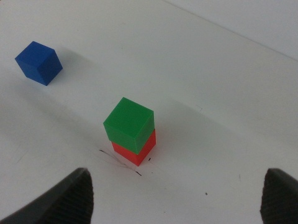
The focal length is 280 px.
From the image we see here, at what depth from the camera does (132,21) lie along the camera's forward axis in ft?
2.176

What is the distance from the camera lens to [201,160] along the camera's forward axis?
45.4 centimetres

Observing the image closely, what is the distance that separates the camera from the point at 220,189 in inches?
16.70

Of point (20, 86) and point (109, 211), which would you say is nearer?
point (109, 211)

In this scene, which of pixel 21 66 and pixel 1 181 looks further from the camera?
pixel 21 66

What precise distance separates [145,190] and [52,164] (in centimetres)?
15.8

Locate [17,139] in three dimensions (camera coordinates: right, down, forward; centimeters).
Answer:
(-22.6, 4.7, 49.3)

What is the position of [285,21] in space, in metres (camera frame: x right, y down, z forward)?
(0.263, -0.175, 0.536)

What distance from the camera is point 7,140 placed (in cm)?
49.3

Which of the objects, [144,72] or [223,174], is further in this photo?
[144,72]

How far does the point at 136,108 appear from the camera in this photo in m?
0.390

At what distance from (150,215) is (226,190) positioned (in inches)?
4.76

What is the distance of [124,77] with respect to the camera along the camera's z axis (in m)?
0.564

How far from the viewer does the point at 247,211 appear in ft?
1.322

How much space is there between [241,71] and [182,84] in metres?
0.125

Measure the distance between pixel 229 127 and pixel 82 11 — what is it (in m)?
0.455

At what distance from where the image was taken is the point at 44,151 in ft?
1.565

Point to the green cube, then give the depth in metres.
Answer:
(129, 121), 0.382 metres
